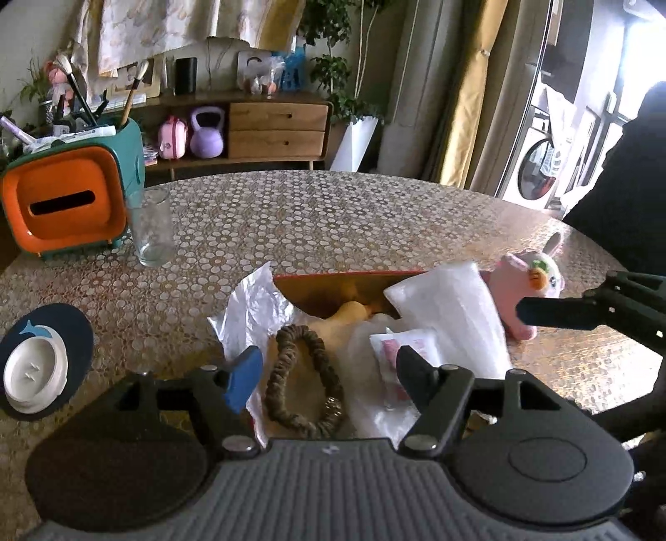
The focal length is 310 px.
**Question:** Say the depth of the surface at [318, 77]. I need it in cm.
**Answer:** 146.6 centimetres.

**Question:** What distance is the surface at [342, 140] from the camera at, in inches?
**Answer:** 61.9 inches.

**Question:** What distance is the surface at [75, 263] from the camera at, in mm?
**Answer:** 297 millimetres.

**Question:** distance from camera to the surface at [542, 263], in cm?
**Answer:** 27.9 centimetres.

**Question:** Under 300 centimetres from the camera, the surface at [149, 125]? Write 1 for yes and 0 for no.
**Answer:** 1

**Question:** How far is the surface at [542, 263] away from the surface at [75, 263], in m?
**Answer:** 0.550 metres.

